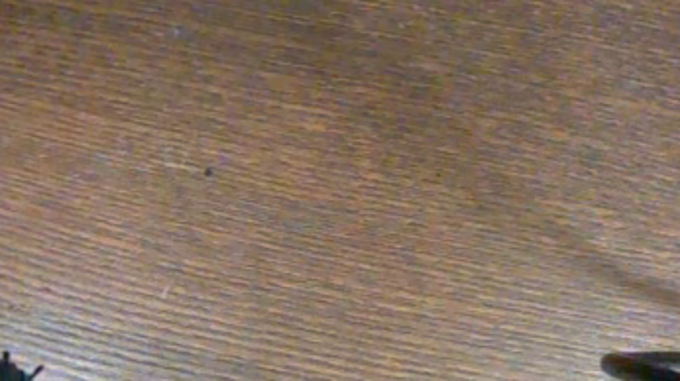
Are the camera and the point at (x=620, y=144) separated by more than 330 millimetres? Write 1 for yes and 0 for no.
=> 0
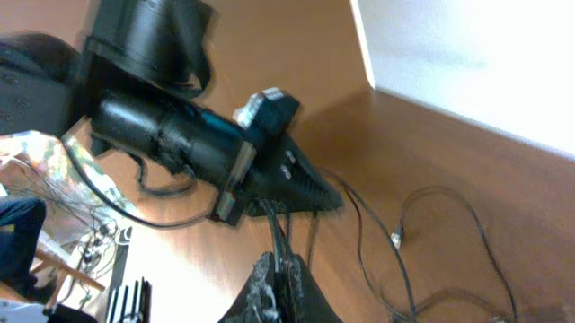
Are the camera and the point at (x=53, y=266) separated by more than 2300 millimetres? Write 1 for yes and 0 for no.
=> 0
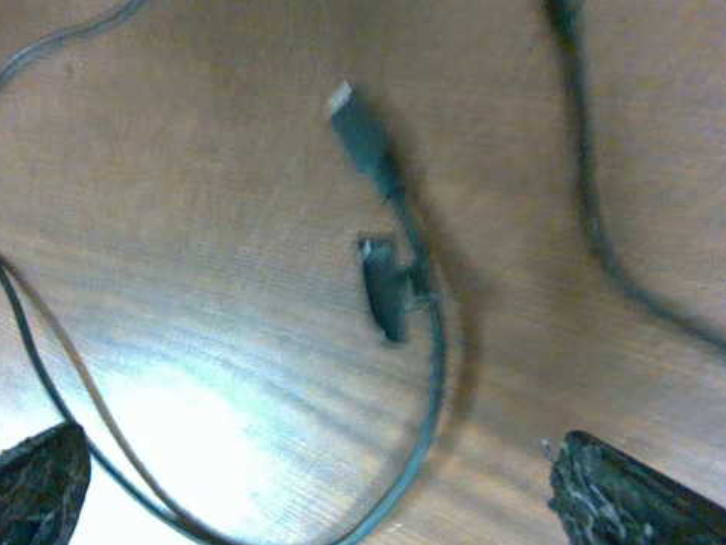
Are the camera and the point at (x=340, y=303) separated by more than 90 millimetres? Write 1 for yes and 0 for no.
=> 1
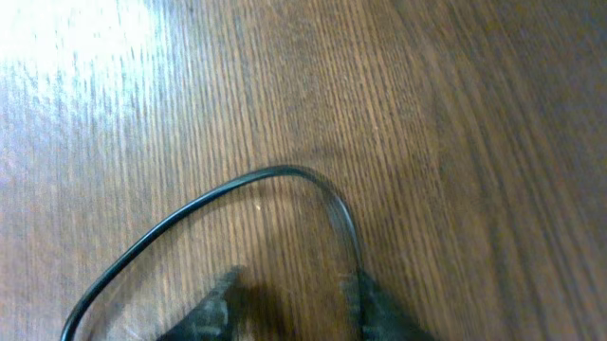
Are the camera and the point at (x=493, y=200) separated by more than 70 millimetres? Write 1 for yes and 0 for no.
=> 1
